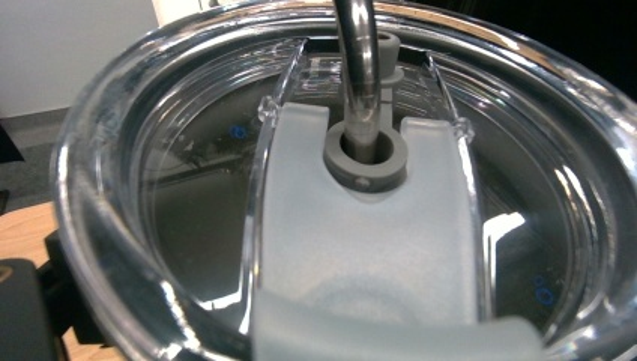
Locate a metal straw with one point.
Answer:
[359,68]

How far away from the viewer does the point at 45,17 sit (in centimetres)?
126.9

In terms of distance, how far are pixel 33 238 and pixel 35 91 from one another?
4.808ft

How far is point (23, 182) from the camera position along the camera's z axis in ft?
3.99

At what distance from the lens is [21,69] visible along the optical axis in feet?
4.38

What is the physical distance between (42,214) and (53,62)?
4.544 feet

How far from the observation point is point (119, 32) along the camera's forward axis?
4.587ft

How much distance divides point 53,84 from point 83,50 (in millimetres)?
209

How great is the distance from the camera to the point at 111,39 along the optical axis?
1401mm

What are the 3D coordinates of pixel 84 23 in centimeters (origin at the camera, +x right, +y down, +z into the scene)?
(-96.1, -64.7, 133.0)

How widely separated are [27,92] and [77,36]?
1.086 feet

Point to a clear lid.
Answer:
[361, 248]

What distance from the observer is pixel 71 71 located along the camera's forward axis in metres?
1.41

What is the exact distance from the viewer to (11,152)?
1.01 metres

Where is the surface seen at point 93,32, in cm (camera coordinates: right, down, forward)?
(-94.4, -62.3, 135.8)

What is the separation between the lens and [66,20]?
129.9cm

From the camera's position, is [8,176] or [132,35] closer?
[8,176]
